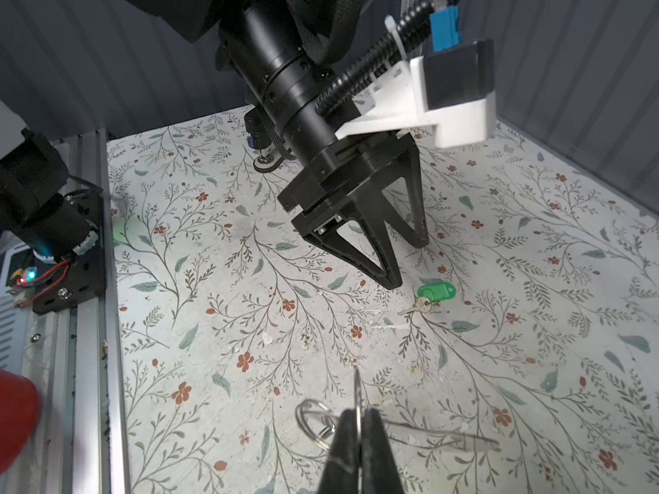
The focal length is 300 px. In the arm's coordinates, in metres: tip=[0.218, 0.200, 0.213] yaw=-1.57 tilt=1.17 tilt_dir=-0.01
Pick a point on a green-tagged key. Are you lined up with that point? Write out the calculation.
Green-tagged key: at (440, 292)
Going straight down, the gripper lands at: (353, 487)
Error right in the image ≈ 0.106 m
Error up in the image ≈ 0.181 m
Image right, in the arm's axes = (cos(yaw), sin(yaw)) = (cos(-1.57), sin(-1.57)) = (0.001, -1.000)
Image up, in the arm's axes = (-sin(yaw), cos(yaw)) = (1.000, 0.001)
Move = error right * image right + error up * image up = 0.106 * (0.001, -1.000) + 0.181 * (1.000, 0.001) = (0.181, -0.106) m
Goal = tip + move = (0.218, 0.200) + (0.181, -0.106) = (0.399, 0.094) m
Distance to move = sqrt(0.181^2 + (-0.106)^2) = 0.210 m
Lined up (within 0.02 m)? 0.210 >= 0.02, so no
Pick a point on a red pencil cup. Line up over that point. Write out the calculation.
Red pencil cup: at (12, 405)
Going straight down, the gripper lands at: (353, 487)
Error right in the image ≈ -0.305 m
Error up in the image ≈ 0.056 m
Image right, in the arm's axes = (cos(yaw), sin(yaw)) = (cos(-1.57), sin(-1.57)) = (0.001, -1.000)
Image up, in the arm's axes = (-sin(yaw), cos(yaw)) = (1.000, 0.001)
Move = error right * image right + error up * image up = -0.305 * (0.001, -1.000) + 0.056 * (1.000, 0.001) = (0.056, 0.305) m
Goal = tip + move = (0.218, 0.200) + (0.056, 0.305) = (0.274, 0.505) m
Distance to move = sqrt(0.056^2 + 0.305^2) = 0.310 m
Lined up before the move (within 0.02 m)? 0.310 >= 0.02, so no
